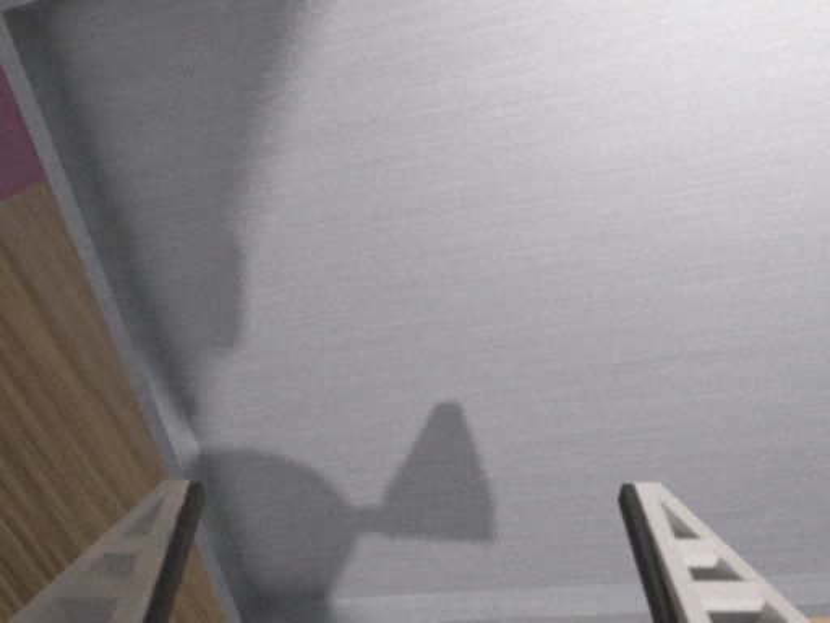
How far must the jaws travel forward to reach the level of the tray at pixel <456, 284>?
[1] 0.067 m [2] 0.102 m [3] 0.241 m [4] 0.157 m
[2]
So is the tray left of the fingers, or right of them?
[1] right [2] left
[1]
How far laterally do the gripper fingers have to travel to be aligned with the spot at pixel <590, 219>?
[1] 0.054 m left [2] 0.054 m right
[2]
how far is the spot at pixel <629, 122> in front of gripper along the direction its pointing
[1] 0.186 m [2] 0.322 m [3] 0.107 m
[3]
Give the distance from the end effector fingertips to the spot at pixel <409, 68>.
[1] 0.187 m [2] 0.086 m [3] 0.127 m
[3]
Could you work out how far sideways the hand must move to line up with the spot at pixel <629, 122>?
[1] 0.062 m left [2] 0.062 m right
[2]
